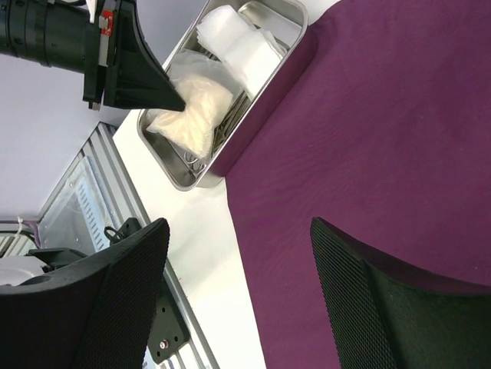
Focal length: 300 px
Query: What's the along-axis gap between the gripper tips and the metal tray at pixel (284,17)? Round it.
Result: 12 inches
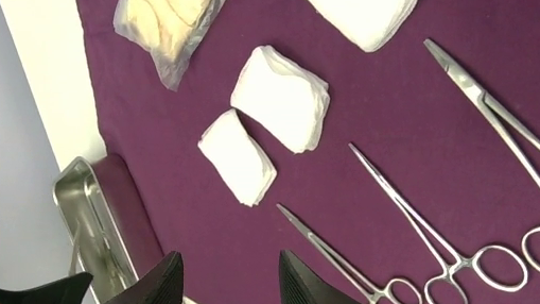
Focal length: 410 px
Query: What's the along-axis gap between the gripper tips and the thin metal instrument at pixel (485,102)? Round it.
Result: 4 inches
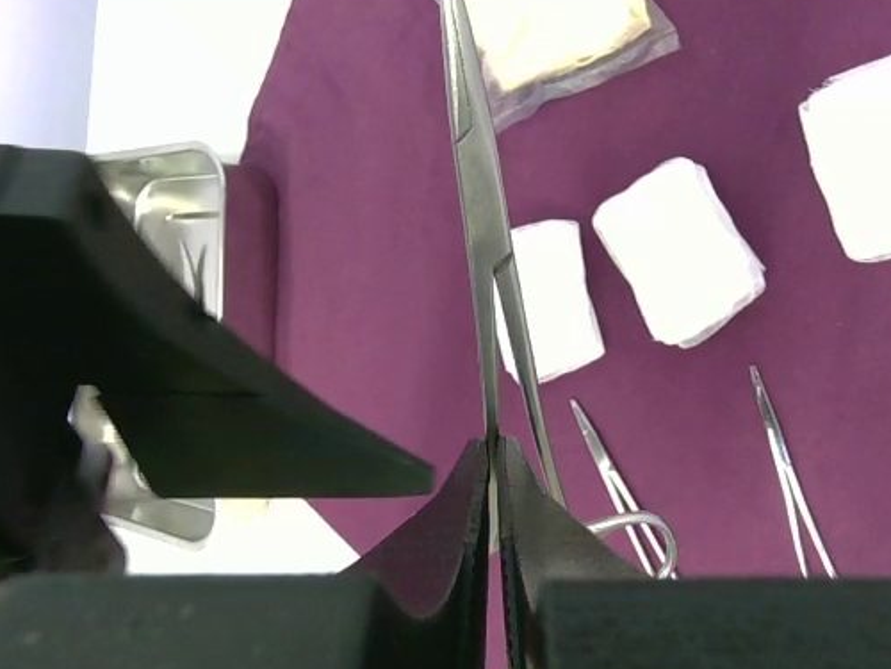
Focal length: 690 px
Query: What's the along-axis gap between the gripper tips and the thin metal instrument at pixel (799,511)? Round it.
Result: 2 inches
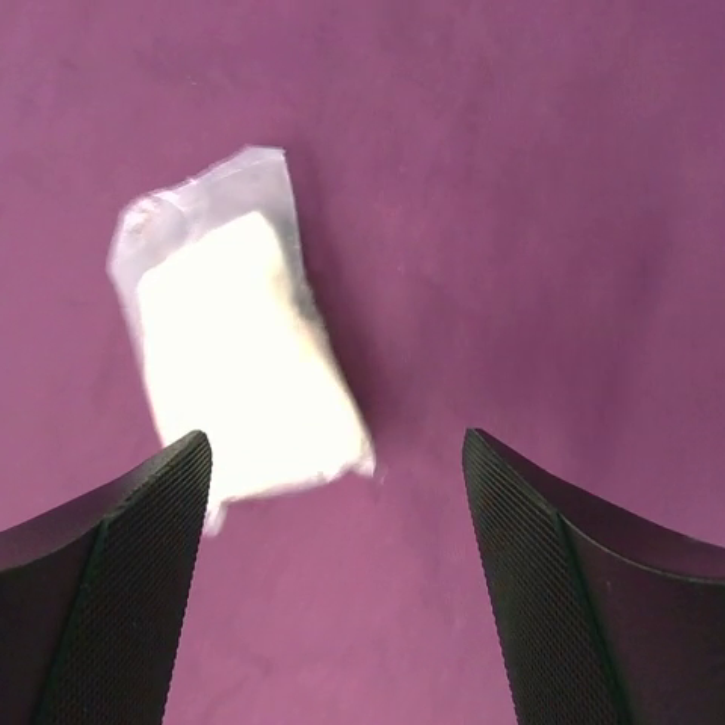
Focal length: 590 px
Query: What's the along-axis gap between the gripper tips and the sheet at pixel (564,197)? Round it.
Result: 3 inches
